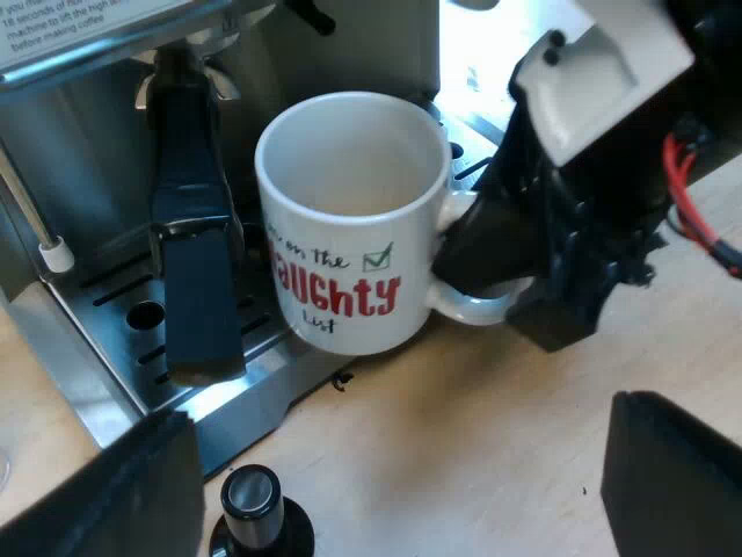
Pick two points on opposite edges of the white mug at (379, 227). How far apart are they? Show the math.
Actual span ≈ 11.8 cm
Edge pixels: (346, 92), (406, 338)
Span in the image = √((406 − 346)² + (338 − 92)²) = 253 px
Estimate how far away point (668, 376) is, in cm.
42.5
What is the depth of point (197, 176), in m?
0.223
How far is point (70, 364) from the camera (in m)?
0.347
